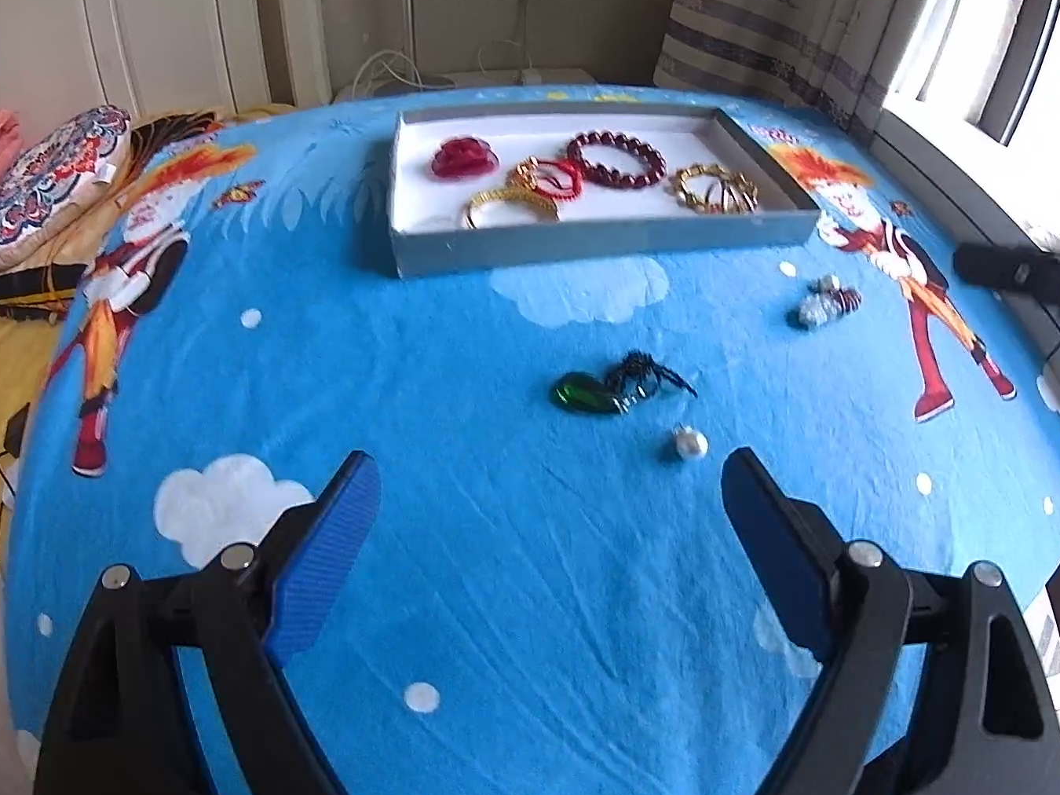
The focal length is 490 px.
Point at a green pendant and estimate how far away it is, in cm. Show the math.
Pixel: (577, 392)
Edges: (551, 389), (616, 395)
Size in pixels = √((616 − 551)² + (395 − 389)²) = 65 px
True size ≈ 3.0 cm
Distance = focal length × true size / size in pixels = 490 × 3.0 / 65 = 22.6 cm
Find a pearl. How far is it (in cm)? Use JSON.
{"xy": [691, 445], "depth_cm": 20.3}
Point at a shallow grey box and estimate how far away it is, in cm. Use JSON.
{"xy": [608, 221], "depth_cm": 26.6}
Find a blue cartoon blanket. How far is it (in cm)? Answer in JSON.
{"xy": [551, 639], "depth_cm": 15.4}
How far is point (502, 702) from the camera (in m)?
0.137
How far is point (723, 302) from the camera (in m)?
0.277
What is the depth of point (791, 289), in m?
0.290
